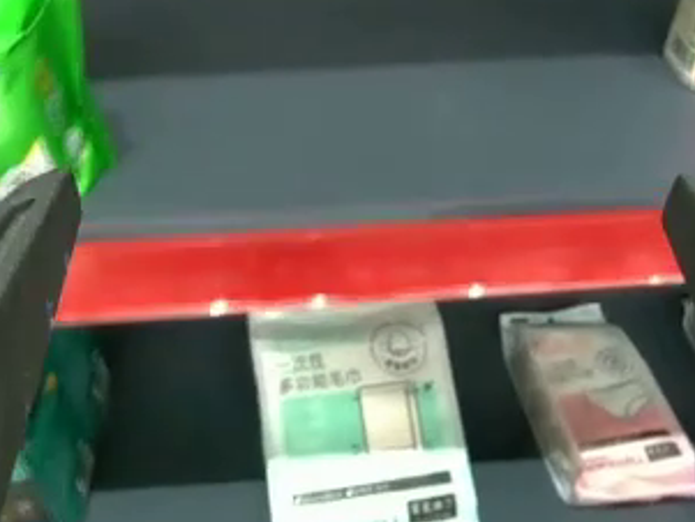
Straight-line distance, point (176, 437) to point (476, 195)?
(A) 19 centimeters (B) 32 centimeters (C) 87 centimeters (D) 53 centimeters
D

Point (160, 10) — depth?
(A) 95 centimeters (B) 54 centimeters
B

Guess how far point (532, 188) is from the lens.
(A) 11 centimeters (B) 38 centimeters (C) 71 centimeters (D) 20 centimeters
B

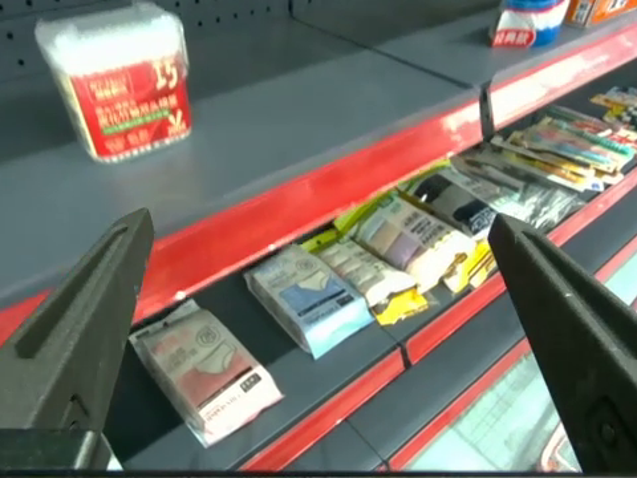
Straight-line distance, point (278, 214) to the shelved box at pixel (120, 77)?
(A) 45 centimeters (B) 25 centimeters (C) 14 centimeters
C

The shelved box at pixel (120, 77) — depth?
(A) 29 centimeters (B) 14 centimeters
A

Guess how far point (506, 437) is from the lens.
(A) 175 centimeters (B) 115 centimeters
B

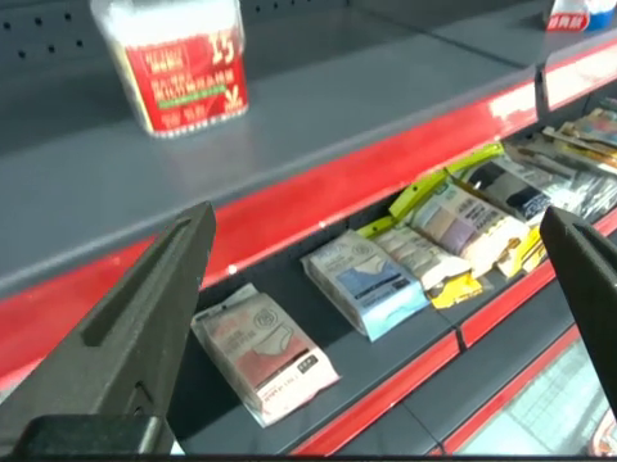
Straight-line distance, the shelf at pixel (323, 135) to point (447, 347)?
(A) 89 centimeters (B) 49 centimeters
B

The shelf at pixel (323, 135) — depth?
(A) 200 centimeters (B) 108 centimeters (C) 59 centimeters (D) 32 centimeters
D

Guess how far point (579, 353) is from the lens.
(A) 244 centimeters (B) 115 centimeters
B

